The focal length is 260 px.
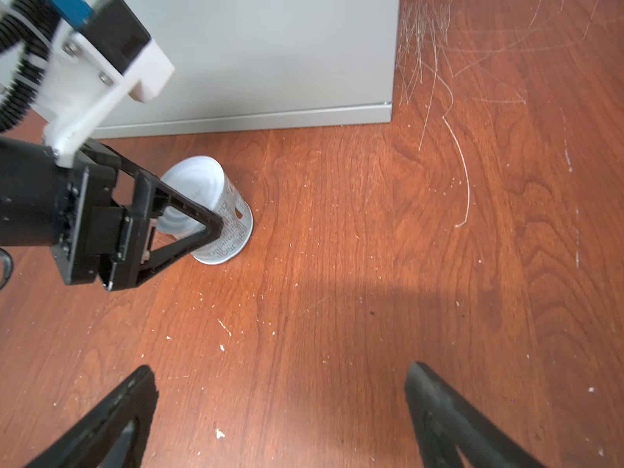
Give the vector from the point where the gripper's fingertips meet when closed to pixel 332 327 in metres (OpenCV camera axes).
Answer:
(0.028, 0.020, 0.116)

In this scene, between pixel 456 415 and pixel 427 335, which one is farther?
pixel 427 335

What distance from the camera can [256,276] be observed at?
0.786ft

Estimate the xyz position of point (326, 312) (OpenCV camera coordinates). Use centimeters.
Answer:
(1.0, 5.9, 21.6)

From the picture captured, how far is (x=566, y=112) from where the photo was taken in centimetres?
25.4

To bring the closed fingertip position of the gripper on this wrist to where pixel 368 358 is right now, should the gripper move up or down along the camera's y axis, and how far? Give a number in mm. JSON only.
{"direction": "down", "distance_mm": 35}

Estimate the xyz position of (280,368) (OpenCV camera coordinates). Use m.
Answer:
(-0.026, 0.097, 0.204)

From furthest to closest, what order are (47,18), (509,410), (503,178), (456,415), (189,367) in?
(503,178)
(189,367)
(509,410)
(47,18)
(456,415)

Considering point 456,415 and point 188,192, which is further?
point 188,192

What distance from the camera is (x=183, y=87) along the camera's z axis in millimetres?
286

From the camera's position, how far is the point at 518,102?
26.8cm

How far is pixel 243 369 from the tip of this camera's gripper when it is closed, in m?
0.13

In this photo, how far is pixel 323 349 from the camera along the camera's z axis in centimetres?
20.5

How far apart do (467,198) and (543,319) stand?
3.70 inches

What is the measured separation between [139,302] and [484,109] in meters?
0.38

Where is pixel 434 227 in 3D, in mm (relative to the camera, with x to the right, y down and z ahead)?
(99, -5, 231)

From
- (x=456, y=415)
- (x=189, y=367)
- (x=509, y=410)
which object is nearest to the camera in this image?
(x=456, y=415)

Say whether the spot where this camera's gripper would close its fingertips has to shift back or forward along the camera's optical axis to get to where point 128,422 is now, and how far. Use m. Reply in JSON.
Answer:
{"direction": "back", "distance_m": 0.022}

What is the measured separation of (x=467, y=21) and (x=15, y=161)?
441 mm

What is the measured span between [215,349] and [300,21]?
26.6 cm

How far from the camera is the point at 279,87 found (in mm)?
270

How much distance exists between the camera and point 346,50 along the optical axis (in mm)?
229

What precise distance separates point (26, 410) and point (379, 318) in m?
0.34

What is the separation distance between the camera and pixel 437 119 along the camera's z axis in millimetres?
277

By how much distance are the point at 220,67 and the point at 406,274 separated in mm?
257

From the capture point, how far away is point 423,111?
285mm
